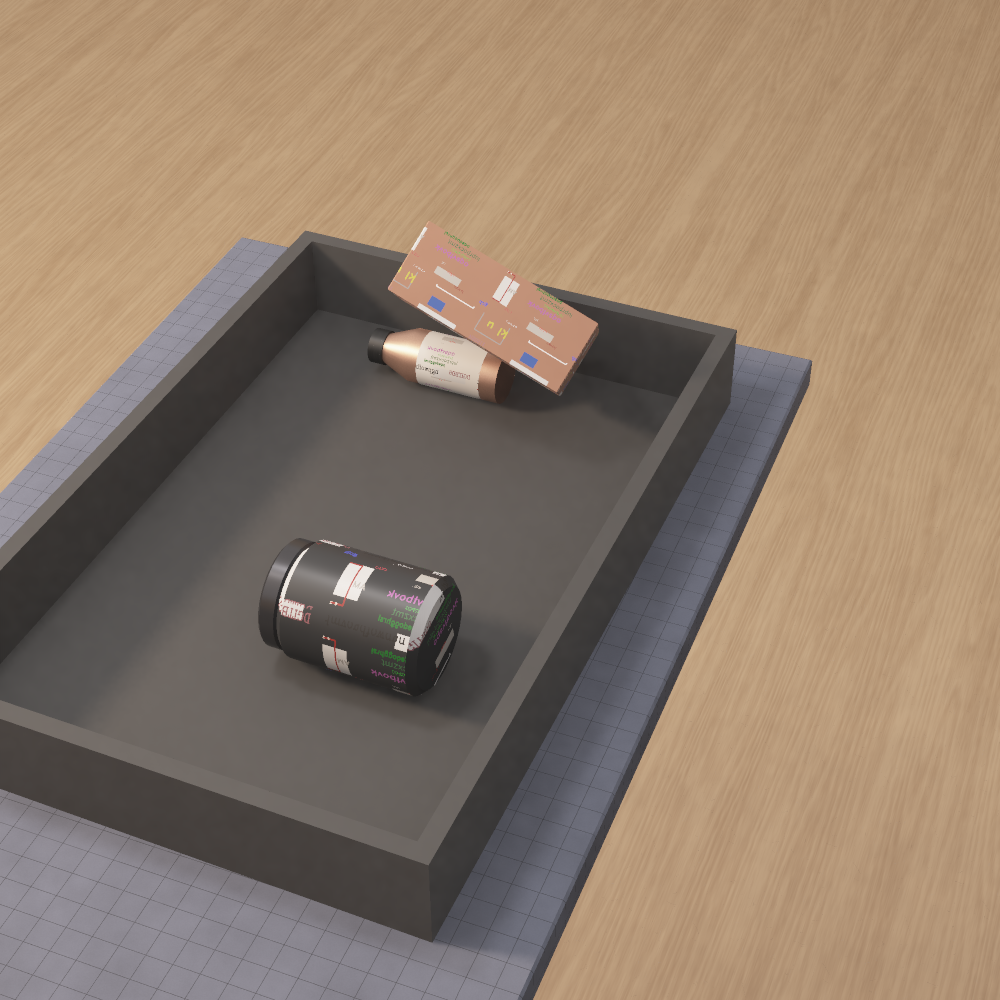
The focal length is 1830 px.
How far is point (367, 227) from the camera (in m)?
3.492
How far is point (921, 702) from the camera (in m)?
2.530
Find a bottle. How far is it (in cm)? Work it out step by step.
Pixel: (442, 363)
Edges: (369, 343), (513, 379)
Apparent span = sqrt((513 - 369)^2 + (379 - 343)^2) = 148 px
Actual span: about 12.7 cm
Depth = focal length * actual span / apparent span = 1830 * 12.7 / 148 = 157.0 cm
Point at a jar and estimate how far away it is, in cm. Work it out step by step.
Pixel: (360, 614)
Edges: (263, 587), (455, 642)
Apparent span = sqrt((455 - 263)^2 + (642 - 587)^2) = 200 px
Actual span: about 14.0 cm
Depth = focal length * actual span / apparent span = 1830 * 14.0 / 200 = 128.1 cm
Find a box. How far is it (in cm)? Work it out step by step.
Pixel: (494, 308)
Edges: (408, 255), (581, 361)
Apparent span = sqrt((581 - 408)^2 + (361 - 255)^2) = 203 px
Actual span: about 15.8 cm
Depth = focal length * actual span / apparent span = 1830 * 15.8 / 203 = 142.4 cm
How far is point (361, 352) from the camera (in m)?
1.605
